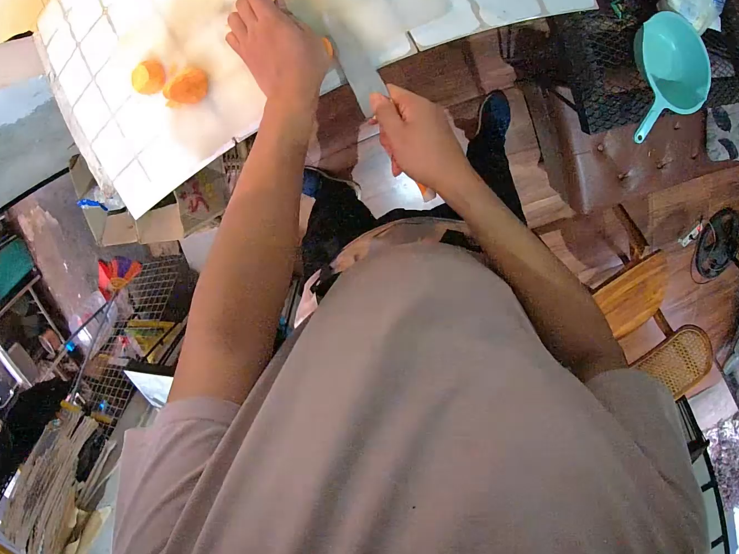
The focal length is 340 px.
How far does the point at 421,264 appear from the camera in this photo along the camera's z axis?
31.9 centimetres

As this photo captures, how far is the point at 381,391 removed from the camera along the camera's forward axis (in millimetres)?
210

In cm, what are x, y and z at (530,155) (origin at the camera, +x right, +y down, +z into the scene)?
(60.7, -45.4, 111.0)

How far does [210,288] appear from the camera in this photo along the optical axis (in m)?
0.272

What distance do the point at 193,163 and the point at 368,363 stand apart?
36.5 cm

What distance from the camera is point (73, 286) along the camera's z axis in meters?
1.864

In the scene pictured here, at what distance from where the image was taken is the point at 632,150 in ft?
2.326

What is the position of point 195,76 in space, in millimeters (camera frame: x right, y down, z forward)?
(-202, -243, 313)

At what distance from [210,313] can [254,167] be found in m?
0.143

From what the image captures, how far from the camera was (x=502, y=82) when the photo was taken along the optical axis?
0.998m

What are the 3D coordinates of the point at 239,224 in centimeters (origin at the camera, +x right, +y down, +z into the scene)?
(-11.7, -4.9, 28.9)

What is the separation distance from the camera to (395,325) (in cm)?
25.1

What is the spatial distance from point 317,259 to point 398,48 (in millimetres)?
411

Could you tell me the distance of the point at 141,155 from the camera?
396mm

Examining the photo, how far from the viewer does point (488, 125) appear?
1.084 m
